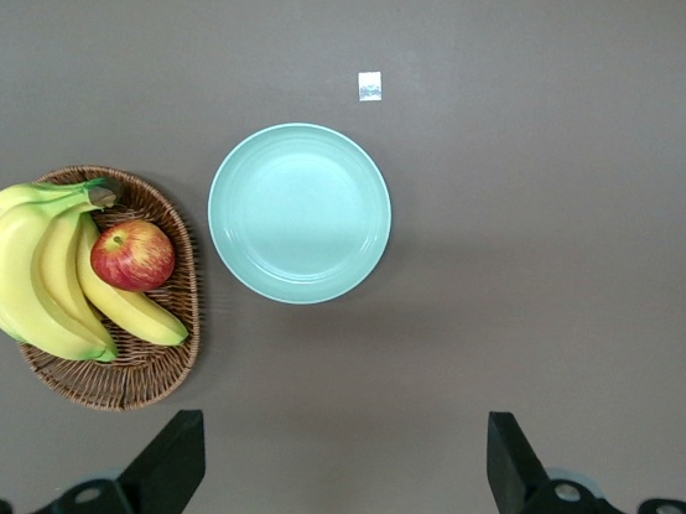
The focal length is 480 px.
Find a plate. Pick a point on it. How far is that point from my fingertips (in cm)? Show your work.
Where the fingertips would meet: pixel (347, 422), depth: about 16.4 cm
Plate: pixel (297, 197), depth: about 53.5 cm
Ahead = object depth - fingertip depth = 53.5 - 16.4 = 37.1 cm
Right of the fingertips: about -7.9 cm
Down from the fingertips: about -11.0 cm
Distance = sqrt(ahead^2 + right^2 + down^2) = sqrt(37.1^2 + (-7.9)^2 + (-11.0)^2) = 39.5 cm
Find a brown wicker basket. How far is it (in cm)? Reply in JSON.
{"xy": [146, 372], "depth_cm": 55.9}
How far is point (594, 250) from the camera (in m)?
0.561
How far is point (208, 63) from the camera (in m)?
0.513
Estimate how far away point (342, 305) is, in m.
0.566
